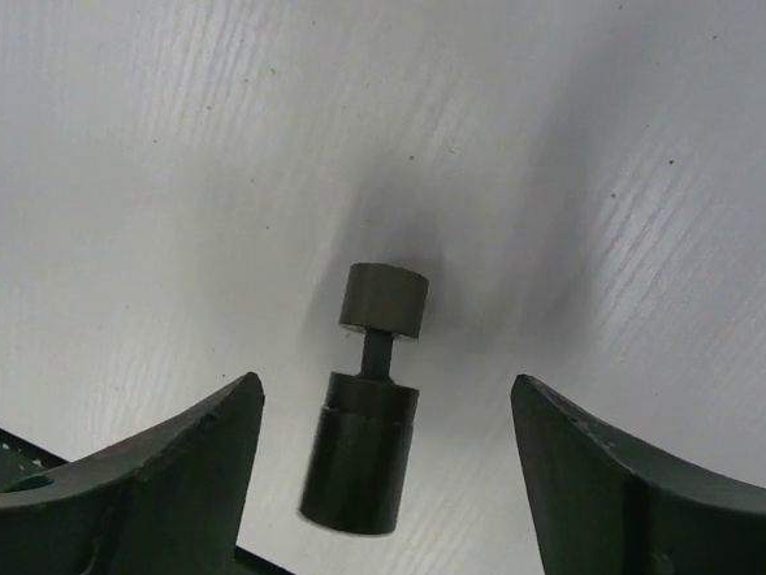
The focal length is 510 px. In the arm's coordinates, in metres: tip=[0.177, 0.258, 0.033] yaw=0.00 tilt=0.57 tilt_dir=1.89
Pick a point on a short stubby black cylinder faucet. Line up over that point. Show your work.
Short stubby black cylinder faucet: pixel (366, 426)
Going straight down, the gripper lands at: (389, 385)
Error right in the picture ≈ -0.003 m
Error up in the picture ≈ -0.006 m
Picture right, in the arm's axes = (cos(yaw), sin(yaw)) = (cos(0.00), sin(0.00)) = (1.000, 0.000)
Picture up, in the arm's axes = (-sin(yaw), cos(yaw)) = (0.000, 1.000)
Move = error right × picture right + error up × picture up = -0.003 × (1.000, 0.000) + (-0.006) × (0.000, 1.000) = (-0.003, -0.006) m
Goal = tip + move = (0.177, 0.258) + (-0.003, -0.006) = (0.174, 0.252) m
Distance to move = √((-0.003)² + (-0.006)²) = 0.007 m
Lined up already (within 0.02 m)? 0.007 < 0.02, so yes
